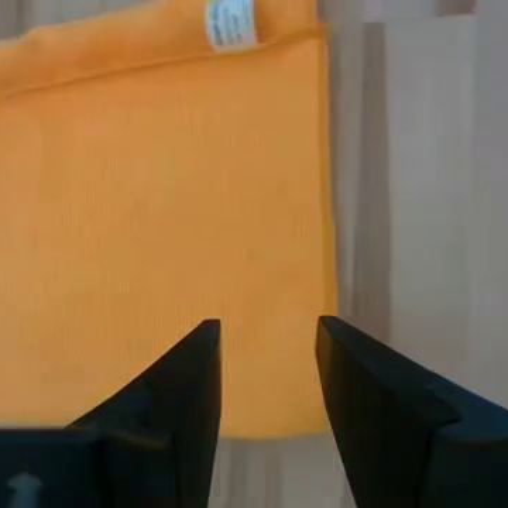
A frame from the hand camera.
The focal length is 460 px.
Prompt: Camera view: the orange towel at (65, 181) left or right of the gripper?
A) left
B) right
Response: A

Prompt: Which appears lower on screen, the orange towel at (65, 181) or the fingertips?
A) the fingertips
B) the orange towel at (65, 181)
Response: A

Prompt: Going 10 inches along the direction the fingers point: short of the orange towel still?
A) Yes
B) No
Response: B

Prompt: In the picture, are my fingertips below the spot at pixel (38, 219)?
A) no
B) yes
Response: B

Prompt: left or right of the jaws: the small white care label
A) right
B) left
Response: B

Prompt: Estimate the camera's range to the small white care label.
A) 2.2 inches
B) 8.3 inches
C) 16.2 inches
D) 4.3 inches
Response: B

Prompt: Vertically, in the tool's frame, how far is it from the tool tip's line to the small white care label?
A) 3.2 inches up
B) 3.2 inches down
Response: A

